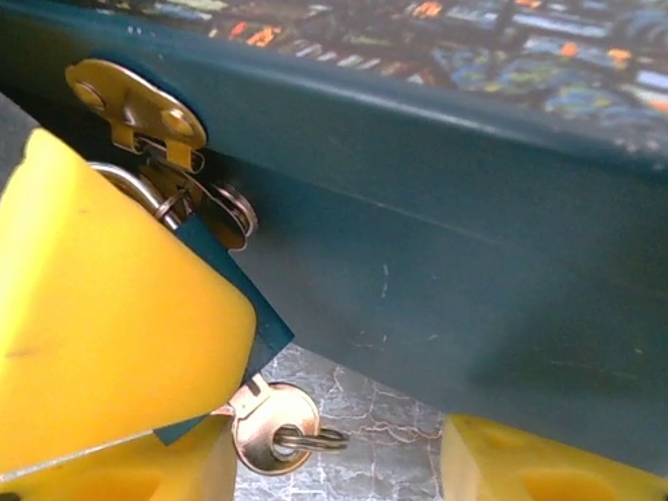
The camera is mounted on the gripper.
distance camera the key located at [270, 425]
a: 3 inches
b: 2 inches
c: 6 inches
a
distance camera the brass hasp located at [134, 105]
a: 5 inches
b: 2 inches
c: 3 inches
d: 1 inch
c
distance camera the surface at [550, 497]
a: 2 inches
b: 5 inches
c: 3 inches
c
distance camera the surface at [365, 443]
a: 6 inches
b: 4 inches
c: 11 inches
a
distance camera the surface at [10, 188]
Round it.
2 inches
